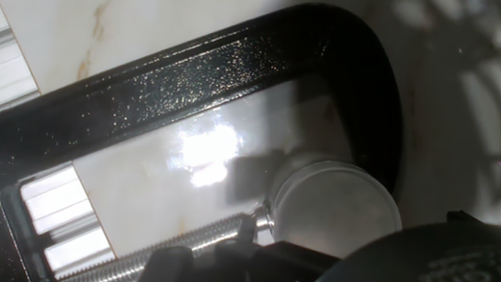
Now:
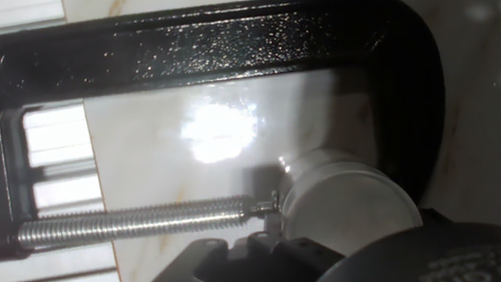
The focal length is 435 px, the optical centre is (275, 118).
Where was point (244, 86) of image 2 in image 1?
[216, 114]
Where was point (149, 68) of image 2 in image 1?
[125, 118]
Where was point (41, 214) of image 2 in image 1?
[57, 276]
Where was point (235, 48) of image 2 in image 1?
[199, 82]
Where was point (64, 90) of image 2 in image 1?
[52, 156]
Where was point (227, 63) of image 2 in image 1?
[195, 97]
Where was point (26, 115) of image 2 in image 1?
[23, 187]
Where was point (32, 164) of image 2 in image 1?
[38, 231]
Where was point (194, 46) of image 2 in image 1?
[162, 89]
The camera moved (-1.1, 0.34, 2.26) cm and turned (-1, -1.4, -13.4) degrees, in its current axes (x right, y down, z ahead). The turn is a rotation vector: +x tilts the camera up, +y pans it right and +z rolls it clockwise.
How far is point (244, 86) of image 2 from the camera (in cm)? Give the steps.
Match in image 1: (216, 114)
Lens distortion: small
Corrected for the turn = (216, 114) rotated by (1, 1.4, 13.4) degrees = (230, 94)
Shift in x = 230 − 244 = -14 px
Pixels from centre = 230 − 275 = -45 px
Depth = (focal length × move right − pixels from centre × move ahead) ÷ shift = (435 × (-1.1) − (-45) × 2.26) ÷ (-14) = (-478.5 − (-101.7)) ÷ (-14) = -376.8 ÷ (-14) = 26.9 cm
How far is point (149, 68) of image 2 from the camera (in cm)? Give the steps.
Match in image 1: (125, 118)
Lens distortion: small
Corrected for the turn = (125, 118) rotated by (1, 1.4, 13.4) degrees = (142, 77)
Shift in y = 77 − 68 = 9 px, too small to triangulate
Depth by eye ≈ 25.8 cm
